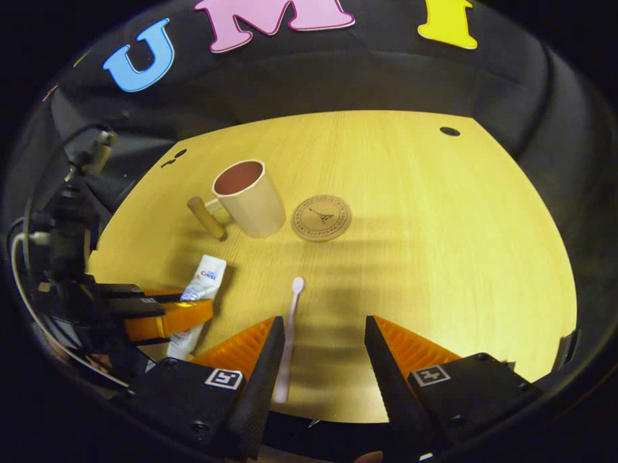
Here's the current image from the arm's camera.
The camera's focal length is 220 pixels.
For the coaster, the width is 8.9 cm.
